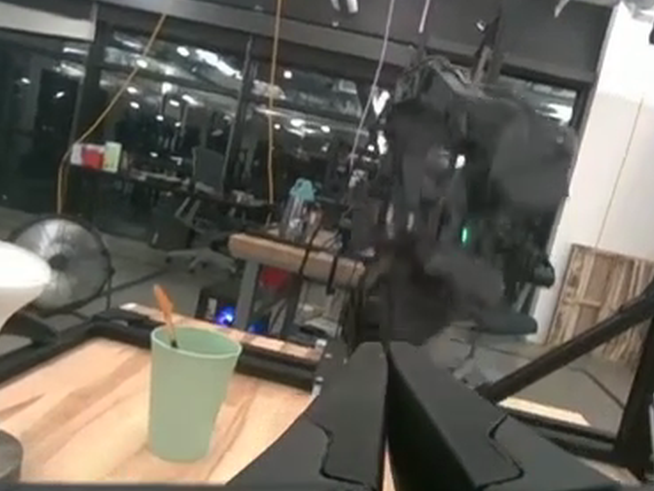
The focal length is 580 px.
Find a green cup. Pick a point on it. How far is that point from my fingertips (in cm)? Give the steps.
Where the fingertips would meet: pixel (393, 366), depth: about 11.0 cm
Green cup: pixel (192, 369), depth: about 49.1 cm
Ahead = object depth - fingertip depth = 49.1 - 11.0 = 38.1 cm
Right of the fingertips: about -13.7 cm
Down from the fingertips: about 6.9 cm
Total distance = sqrt(ahead^2 + right^2 + down^2) = sqrt(38.1^2 + (-13.7)^2 + 6.9^2) = 41.1 cm
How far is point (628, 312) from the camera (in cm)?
71.2
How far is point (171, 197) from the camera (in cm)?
407.2
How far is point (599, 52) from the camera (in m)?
4.36
